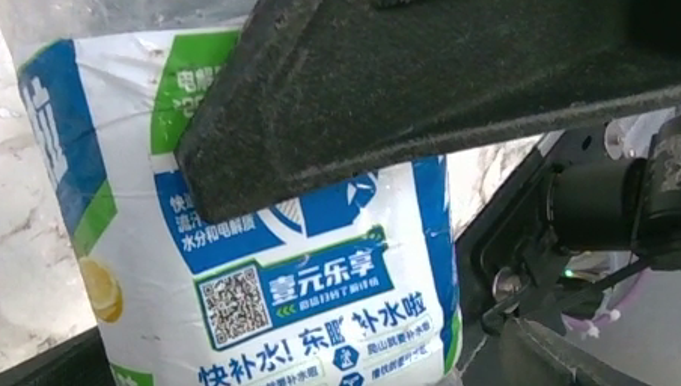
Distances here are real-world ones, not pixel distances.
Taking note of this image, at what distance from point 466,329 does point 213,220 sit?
13.24 inches

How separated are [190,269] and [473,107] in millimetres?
48

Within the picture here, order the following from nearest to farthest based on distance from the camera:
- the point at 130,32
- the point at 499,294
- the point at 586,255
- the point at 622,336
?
the point at 130,32 < the point at 499,294 < the point at 586,255 < the point at 622,336

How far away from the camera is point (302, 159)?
0.09 metres

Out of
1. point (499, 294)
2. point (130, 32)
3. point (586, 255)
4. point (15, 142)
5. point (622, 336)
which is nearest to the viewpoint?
point (130, 32)

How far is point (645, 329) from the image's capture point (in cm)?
55.7

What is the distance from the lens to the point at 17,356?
23.8cm

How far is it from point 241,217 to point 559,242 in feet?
1.28

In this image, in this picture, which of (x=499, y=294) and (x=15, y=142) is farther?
(x=499, y=294)

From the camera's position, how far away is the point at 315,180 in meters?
0.09

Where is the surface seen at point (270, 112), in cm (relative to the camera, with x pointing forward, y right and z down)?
(8.6, -0.9, -1.0)

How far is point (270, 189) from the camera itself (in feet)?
0.30

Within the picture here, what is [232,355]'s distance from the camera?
0.329 ft

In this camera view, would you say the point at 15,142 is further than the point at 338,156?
Yes

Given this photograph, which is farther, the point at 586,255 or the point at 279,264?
the point at 586,255

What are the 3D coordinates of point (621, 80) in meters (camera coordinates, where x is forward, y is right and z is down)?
(0.100, 0.042, -0.017)

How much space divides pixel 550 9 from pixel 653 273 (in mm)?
538

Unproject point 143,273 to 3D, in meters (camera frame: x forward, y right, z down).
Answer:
(0.095, -0.029, 0.012)

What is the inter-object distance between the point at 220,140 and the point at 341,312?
0.04m

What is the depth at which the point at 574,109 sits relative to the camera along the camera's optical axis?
98 millimetres

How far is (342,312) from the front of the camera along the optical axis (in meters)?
0.10

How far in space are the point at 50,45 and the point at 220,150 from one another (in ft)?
0.09

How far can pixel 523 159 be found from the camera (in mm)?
456
